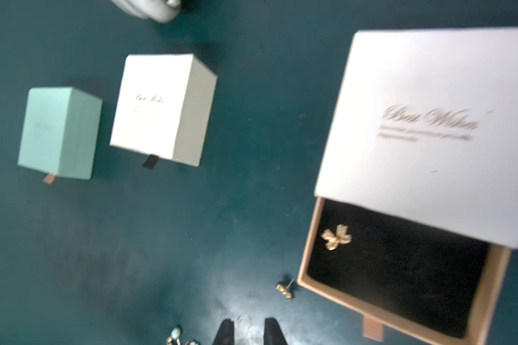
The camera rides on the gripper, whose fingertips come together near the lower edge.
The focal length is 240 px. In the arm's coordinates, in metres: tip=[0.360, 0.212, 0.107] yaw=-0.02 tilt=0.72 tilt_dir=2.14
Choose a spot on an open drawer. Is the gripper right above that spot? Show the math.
Open drawer: pixel (414, 323)
Spot straight below the gripper: (303, 286)
Gap right in the image ≈ 0.066 m
Gap up in the image ≈ -0.009 m
Image right, in the arm's axes = (cos(yaw), sin(yaw)) = (cos(-0.02), sin(-0.02)) = (1.000, -0.020)
Image up, in the arm's axes = (-sin(yaw), cos(yaw)) = (0.020, 1.000)
Move = gap right × image right + gap up × image up = 0.066 × (1.000, -0.020) + (-0.009) × (0.020, 1.000) = (0.066, -0.010) m
Goal = tip + move = (0.360, 0.212) + (0.066, -0.010) = (0.426, 0.202) m
Distance to move = √(0.066² + (-0.010)²) = 0.067 m
Lined up (within 0.02 m)? 0.067 ≥ 0.02, so no
